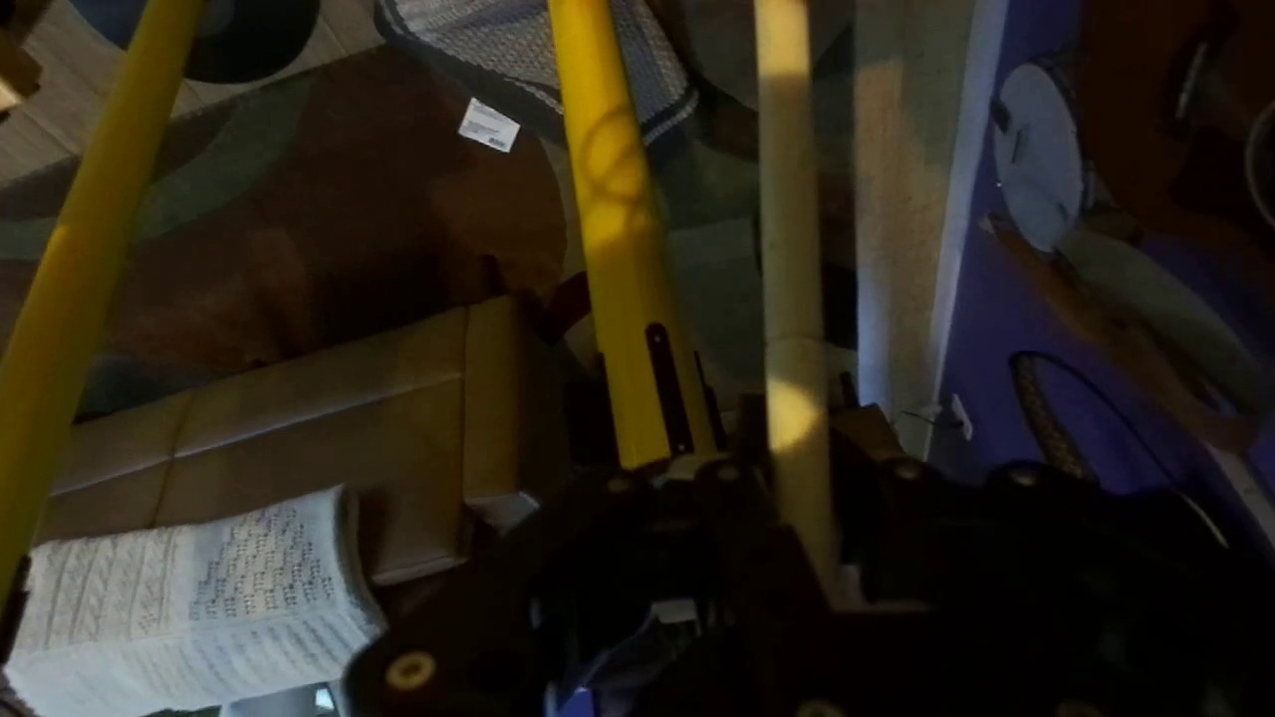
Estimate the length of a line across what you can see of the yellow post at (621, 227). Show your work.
Physical span ≈ 5.8 cm
Edge pixels: (582, 235), (659, 220)
Span in pixels = √((659 - 582)² + (235 - 220)²) = 78 px
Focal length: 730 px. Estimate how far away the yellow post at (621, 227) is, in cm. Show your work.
Depth = focal length × physical span / span in pixels = 730 × 5.8 / 78 = 54.3 cm
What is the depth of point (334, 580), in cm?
117.8
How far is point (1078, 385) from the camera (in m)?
1.331
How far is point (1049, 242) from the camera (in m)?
1.146
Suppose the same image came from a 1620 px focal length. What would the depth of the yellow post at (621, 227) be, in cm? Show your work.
Depth = focal length × physical span / span in pixels = 1620 × 5.8 / 78 = 120.5 cm
